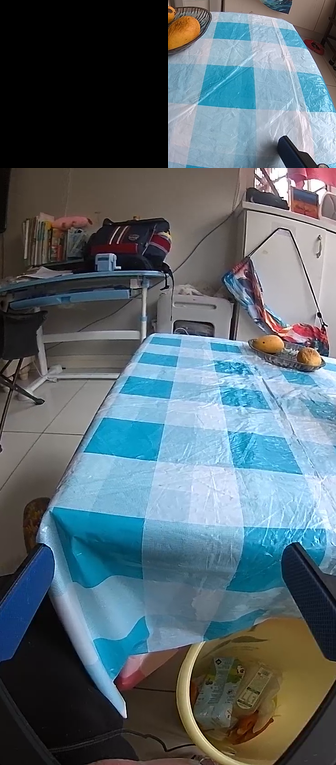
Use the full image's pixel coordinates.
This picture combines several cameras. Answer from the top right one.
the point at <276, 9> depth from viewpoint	0.940 m
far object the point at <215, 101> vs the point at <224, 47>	The point at <224, 47>
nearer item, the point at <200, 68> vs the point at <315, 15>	The point at <200, 68>
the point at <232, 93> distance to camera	0.138 m
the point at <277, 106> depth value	0.137 m
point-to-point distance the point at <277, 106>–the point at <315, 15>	1.203 m
